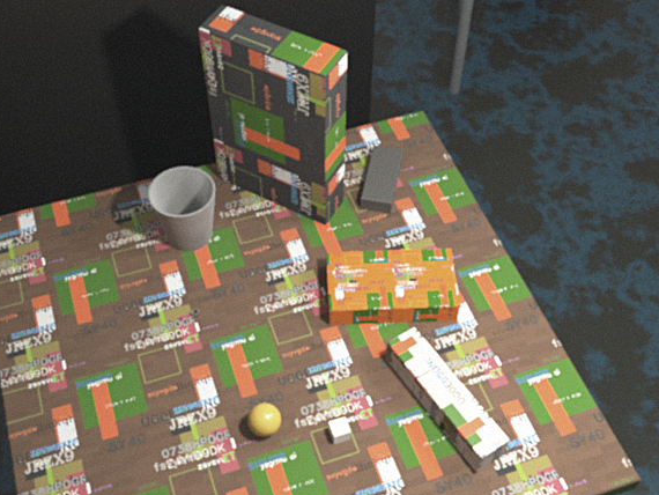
[INFO] distance the ball at pixel 264,420 to the block at pixel 339,430: 9.1 centimeters
[INFO] the box at pixel 391,287 distance from lens: 120.3 centimeters
[INFO] closer to viewer the spot at 258,12 vs the ball at pixel 264,420: the ball at pixel 264,420
[INFO] camera proximity the spot at 591,194 vs the spot at 333,428: the spot at 333,428
[INFO] farther from viewpoint the spot at 501,228 vs the spot at 471,456: the spot at 501,228
[INFO] the spot at 104,437 distance from viewpoint: 110.7 centimeters
[INFO] the spot at 453,274 to the box at pixel 391,287 straight line: 8.7 centimeters
[INFO] estimated depth of the block at pixel 339,430: 109.2 centimeters
